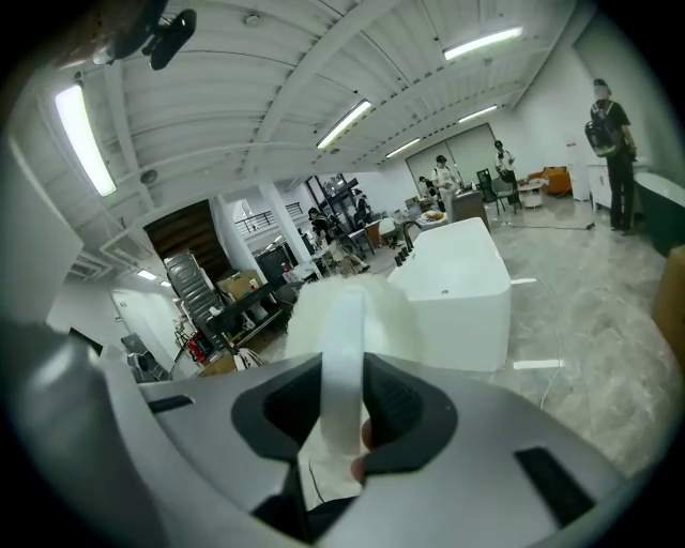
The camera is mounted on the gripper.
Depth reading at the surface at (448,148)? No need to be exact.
Approximately 411 cm
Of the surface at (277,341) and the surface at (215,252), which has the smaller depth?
The surface at (277,341)
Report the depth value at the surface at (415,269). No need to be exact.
Approximately 110 cm
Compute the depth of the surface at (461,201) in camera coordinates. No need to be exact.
Approximately 213 cm
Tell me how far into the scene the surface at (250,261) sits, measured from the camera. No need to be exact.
Approximately 262 cm
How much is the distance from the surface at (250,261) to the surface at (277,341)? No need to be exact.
Approximately 146 cm
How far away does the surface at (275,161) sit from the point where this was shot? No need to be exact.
Approximately 271 cm
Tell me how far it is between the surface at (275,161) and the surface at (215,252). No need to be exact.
Approximately 235 cm
